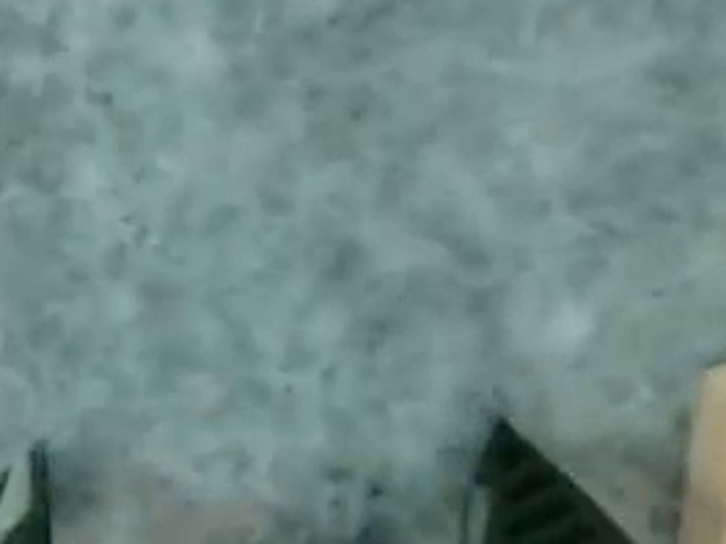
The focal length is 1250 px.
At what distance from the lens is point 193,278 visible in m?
0.108

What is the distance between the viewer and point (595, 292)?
4.53 inches

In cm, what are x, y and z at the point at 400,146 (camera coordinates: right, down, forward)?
(0.3, -1.0, 10.6)

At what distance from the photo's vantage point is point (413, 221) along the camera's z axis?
10.9 centimetres

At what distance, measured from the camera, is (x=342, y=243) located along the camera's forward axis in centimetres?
10.9

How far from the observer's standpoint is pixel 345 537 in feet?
0.403

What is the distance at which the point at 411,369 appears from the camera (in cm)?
11.5

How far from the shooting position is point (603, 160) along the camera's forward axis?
0.359 ft

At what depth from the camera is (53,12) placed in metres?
0.096

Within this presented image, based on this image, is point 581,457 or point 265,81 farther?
point 581,457

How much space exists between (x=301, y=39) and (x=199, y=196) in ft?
0.051

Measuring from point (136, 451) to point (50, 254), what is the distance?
0.022 m

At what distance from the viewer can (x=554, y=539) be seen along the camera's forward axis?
0.107 m

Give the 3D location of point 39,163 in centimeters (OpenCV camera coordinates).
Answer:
(-2.6, -0.9, 10.1)

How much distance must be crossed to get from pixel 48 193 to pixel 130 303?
0.012m

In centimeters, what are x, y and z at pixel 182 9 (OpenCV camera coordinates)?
(-1.4, -2.1, 9.7)

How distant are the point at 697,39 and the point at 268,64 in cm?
3.4

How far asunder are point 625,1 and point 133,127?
0.040 m
